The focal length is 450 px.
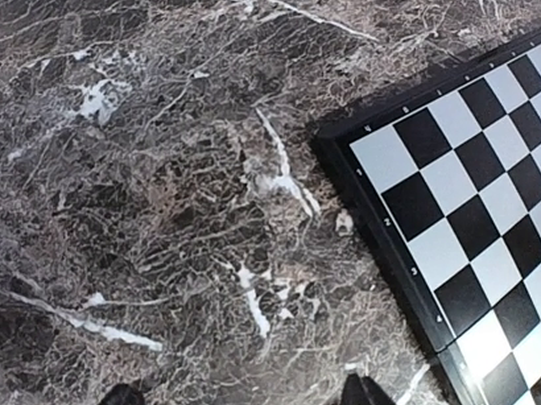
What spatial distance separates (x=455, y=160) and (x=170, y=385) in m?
0.21

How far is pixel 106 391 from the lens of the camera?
0.684 ft

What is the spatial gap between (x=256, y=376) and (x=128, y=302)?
3.03 inches

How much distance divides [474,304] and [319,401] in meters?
0.10

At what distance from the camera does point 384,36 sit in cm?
30.1

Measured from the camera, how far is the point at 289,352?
23.4 centimetres

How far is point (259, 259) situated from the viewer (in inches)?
9.58

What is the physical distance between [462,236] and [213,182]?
150mm

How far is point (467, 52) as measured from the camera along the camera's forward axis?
317 millimetres

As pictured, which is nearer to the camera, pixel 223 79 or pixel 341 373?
pixel 341 373

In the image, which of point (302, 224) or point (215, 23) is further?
point (215, 23)

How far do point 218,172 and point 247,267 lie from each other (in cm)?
5.5

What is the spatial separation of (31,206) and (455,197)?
0.803 ft

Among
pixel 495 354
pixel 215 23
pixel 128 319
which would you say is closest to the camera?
pixel 128 319

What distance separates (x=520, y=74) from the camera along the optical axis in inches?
11.89

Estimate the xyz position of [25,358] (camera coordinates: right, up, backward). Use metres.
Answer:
(-0.124, -0.084, -0.202)

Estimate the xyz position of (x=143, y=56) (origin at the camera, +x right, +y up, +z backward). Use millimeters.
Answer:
(-77, 88, -257)

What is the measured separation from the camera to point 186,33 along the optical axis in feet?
0.88

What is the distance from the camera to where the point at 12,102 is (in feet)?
0.76

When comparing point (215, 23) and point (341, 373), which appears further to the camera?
point (215, 23)

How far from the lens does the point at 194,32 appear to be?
0.27m

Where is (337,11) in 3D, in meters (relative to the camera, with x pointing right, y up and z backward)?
(0.049, 0.133, -0.297)

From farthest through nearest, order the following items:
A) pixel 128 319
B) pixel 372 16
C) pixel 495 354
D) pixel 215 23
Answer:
pixel 372 16, pixel 215 23, pixel 495 354, pixel 128 319
